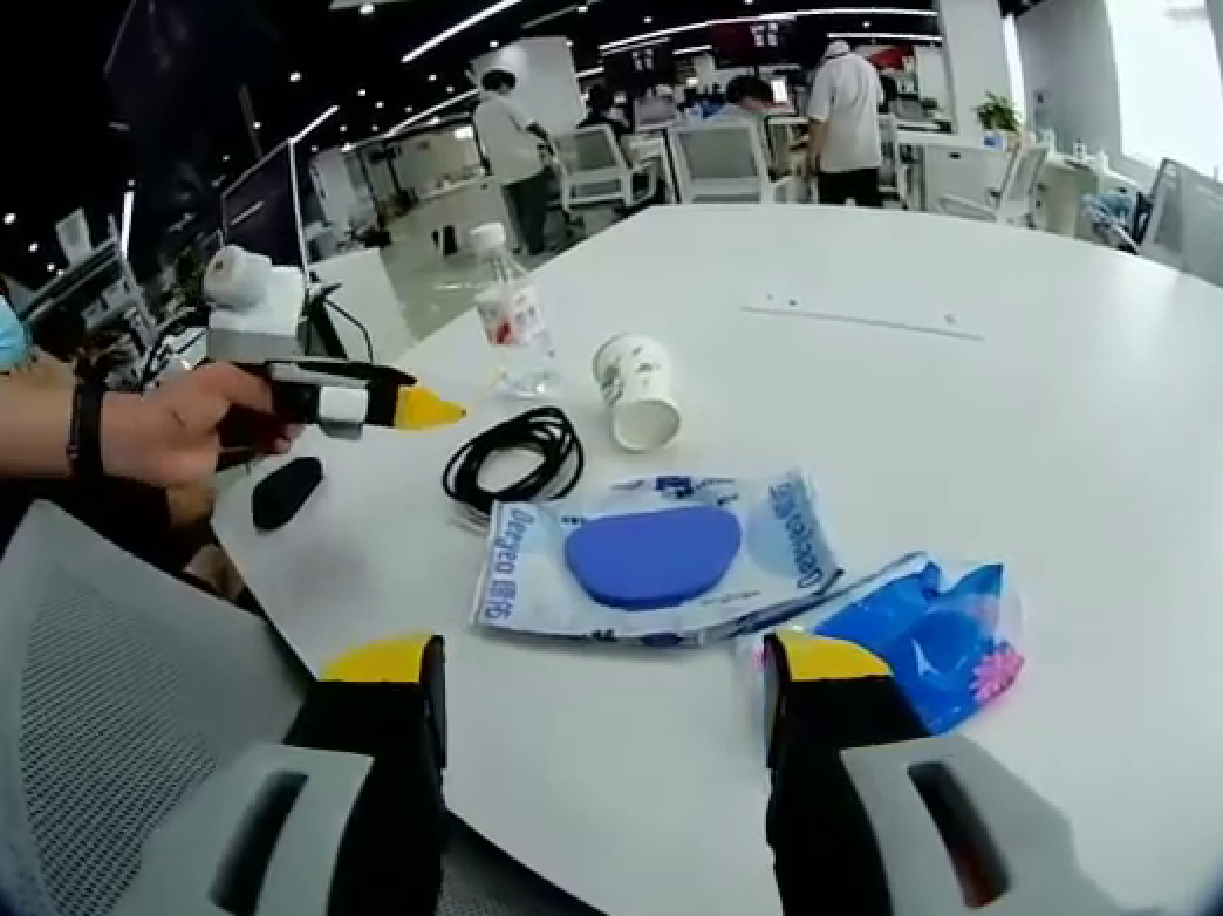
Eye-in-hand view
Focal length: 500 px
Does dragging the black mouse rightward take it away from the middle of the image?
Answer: no
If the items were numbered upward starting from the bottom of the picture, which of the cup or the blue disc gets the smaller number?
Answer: the blue disc
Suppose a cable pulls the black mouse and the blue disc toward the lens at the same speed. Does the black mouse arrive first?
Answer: no
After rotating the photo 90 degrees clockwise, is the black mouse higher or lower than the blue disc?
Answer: higher
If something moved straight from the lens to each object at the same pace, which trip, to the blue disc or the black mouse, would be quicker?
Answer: the blue disc
